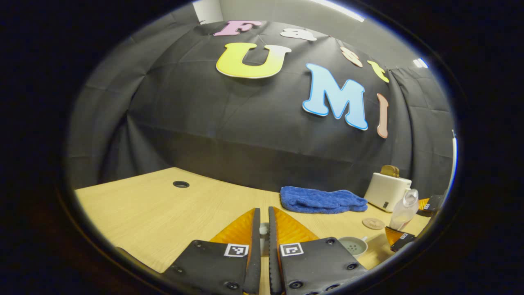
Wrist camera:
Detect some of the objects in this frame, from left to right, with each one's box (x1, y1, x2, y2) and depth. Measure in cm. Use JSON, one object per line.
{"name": "yellow letter U", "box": [216, 43, 291, 79], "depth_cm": 45.2}
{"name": "blue towel", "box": [280, 186, 368, 214], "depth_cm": 36.7}
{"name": "blue letter M", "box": [303, 64, 368, 130], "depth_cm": 49.1}

